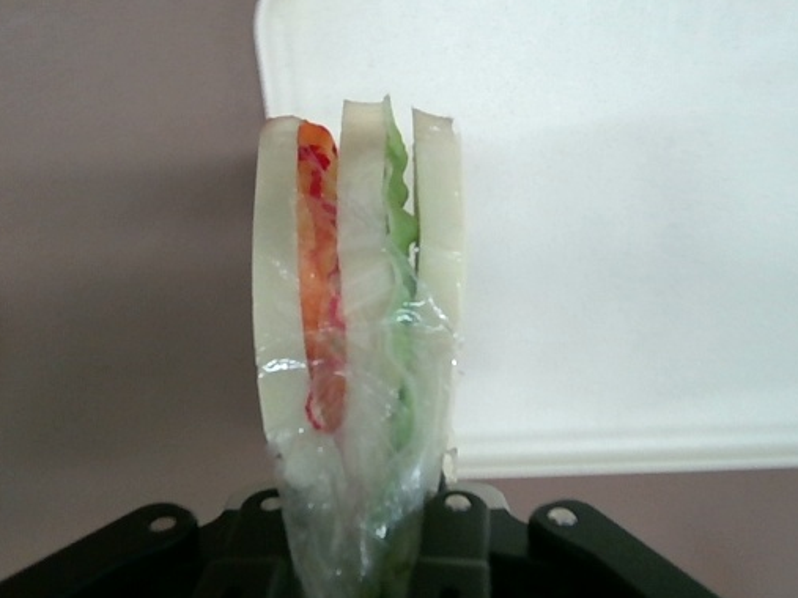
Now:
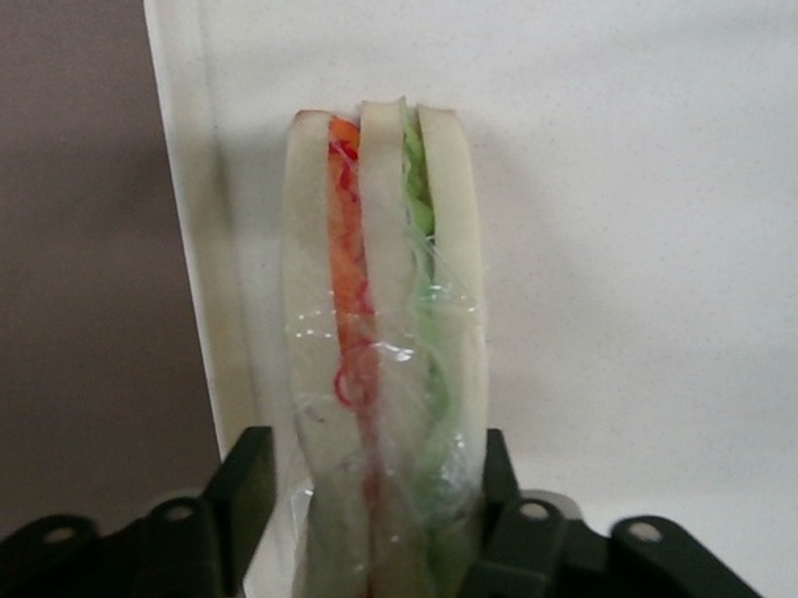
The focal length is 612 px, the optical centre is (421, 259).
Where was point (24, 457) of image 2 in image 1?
[161, 343]
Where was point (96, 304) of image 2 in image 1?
[214, 231]
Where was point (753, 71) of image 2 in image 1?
[636, 63]
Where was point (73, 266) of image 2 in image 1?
[199, 206]
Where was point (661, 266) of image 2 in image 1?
[587, 191]
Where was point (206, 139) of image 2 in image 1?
[291, 117]
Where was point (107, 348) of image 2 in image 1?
[221, 262]
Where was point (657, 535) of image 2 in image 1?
on the gripper
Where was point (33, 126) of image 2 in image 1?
[177, 112]
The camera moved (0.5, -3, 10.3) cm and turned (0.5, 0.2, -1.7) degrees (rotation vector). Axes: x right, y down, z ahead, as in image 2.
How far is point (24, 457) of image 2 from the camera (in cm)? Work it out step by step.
In image 1: (161, 343)
Lens distortion: small
Without the rotation = (161, 343) rotated by (-0.5, -0.2, 1.7) degrees = (156, 341)
Parallax in x = 156 - 24 = 132 px
Pixels from centre = 156 - 421 = -265 px
Depth = (focal length * move right - pixels from centre * move ahead) / parallax = (612 * 0.5 - (-265) * 10.3) / 132 = (306 - (-2729.5)) / 132 = 3035.5 / 132 = 23.0 cm
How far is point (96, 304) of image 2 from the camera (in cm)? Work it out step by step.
In image 1: (214, 231)
Lens distortion: small
Without the rotation = (214, 231) rotated by (-0.5, -0.2, 1.7) degrees = (213, 230)
Parallax in x = 213 - 96 = 117 px
Pixels from centre = 213 - 421 = -208 px
Depth = (focal length * move right - pixels from centre * move ahead) / parallax = (612 * 0.5 - (-208) * 10.3) / 117 = (306 - (-2142.4)) / 117 = 2448.4 / 117 = 20.9 cm
